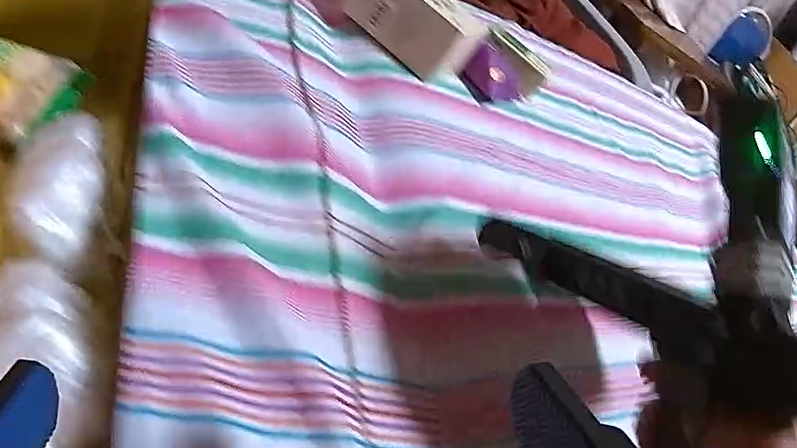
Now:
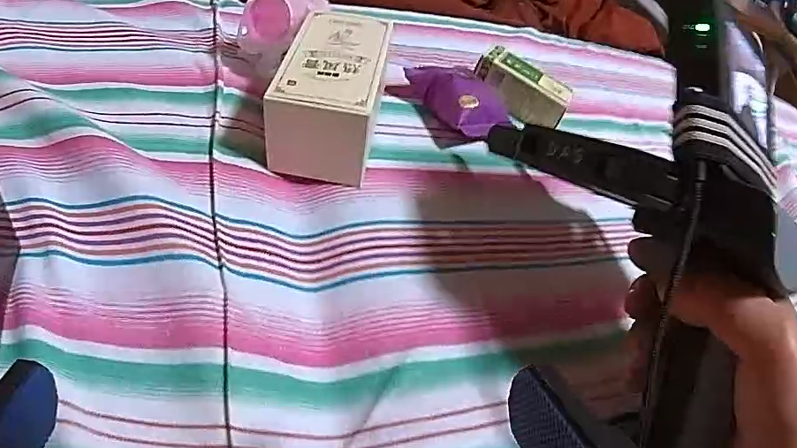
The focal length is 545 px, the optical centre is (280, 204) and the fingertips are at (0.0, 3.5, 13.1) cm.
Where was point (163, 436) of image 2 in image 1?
[280, 217]
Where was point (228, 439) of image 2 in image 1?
[328, 225]
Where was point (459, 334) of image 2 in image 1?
[477, 197]
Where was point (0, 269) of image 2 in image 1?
[139, 78]
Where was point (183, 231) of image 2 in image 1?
[282, 85]
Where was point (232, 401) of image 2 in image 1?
[329, 201]
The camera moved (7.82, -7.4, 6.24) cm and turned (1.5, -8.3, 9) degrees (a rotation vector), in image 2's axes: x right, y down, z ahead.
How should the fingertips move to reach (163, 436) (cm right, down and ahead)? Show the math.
In image 1: (280, 217)
Lens distortion: too large to triangulate
Depth: about 18.1 cm
Right of the camera: about -4.2 cm
Down from the camera: about 8.4 cm
From the fingertips = (right, down, depth) - fingertips = (-4.2, 8.4, 18.1) - (0.0, 3.5, 13.1) = (-4.2, 4.9, 5.0) cm
Between the fingers? no
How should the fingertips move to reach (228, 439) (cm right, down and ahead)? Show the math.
In image 1: (328, 225)
Lens distortion: too large to triangulate
Depth: about 18.2 cm
Right of the camera: about -1.9 cm
Down from the camera: about 8.4 cm
From the fingertips = (right, down, depth) - fingertips = (-1.9, 8.4, 18.2) - (0.0, 3.5, 13.1) = (-1.9, 4.9, 5.1) cm
Between the fingers? no
